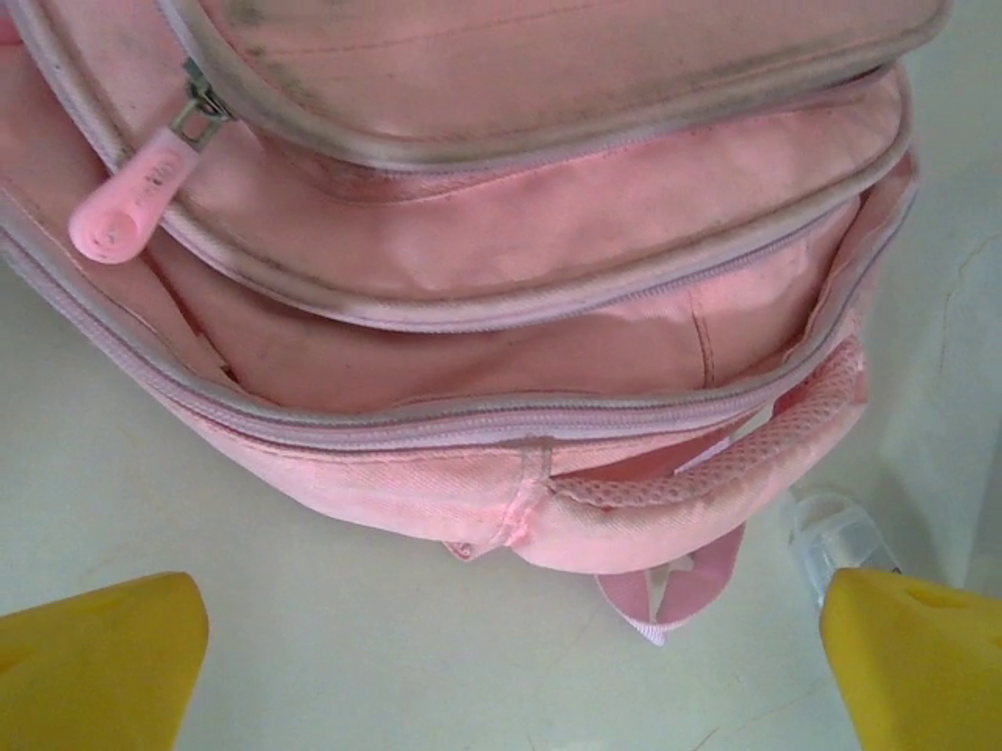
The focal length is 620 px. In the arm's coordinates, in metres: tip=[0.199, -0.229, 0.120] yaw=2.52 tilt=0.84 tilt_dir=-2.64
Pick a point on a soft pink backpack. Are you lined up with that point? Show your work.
Soft pink backpack: pixel (481, 274)
Spot straight below the gripper: (361, 582)
Offset right in the image ≈ 0.007 m
Offset up in the image ≈ 0.069 m
Image right, in the arm's axes = (cos(yaw), sin(yaw)) = (cos(2.52), sin(2.52)) = (-0.813, 0.582)
Image up, in the arm's axes = (-sin(yaw), cos(yaw)) = (-0.582, -0.813)
Move = offset right × image right + offset up × image up = 0.007 × (-0.813, 0.582) + 0.069 × (-0.582, -0.813) = (-0.046, -0.052) m
New position = tip + move = (0.199, -0.229) + (-0.046, -0.052) = (0.153, -0.281) m
Length of the move = √((-0.046)² + (-0.052)²) = 0.069 m
Lined up (within 0.02 m)? 0.069 ≥ 0.02, so no
